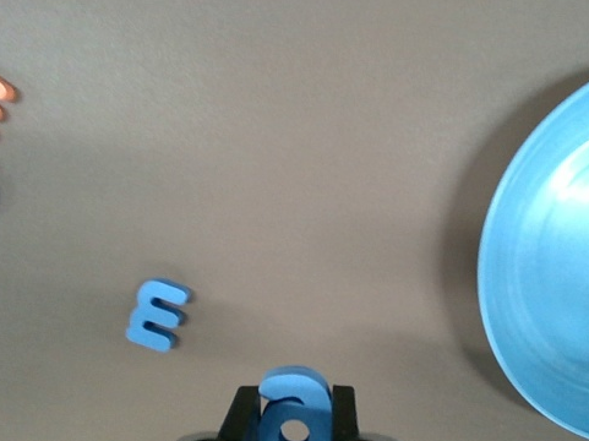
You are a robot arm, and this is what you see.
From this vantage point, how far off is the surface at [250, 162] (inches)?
9.6 in.

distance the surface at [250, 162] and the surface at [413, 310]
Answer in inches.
4.6 in.

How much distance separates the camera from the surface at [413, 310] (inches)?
9.8 in.

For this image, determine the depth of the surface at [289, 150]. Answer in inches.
9.6 in.

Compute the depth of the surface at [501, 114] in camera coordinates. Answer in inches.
9.3 in.

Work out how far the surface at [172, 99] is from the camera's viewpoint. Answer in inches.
9.5 in.

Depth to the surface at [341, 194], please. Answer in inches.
9.6 in.

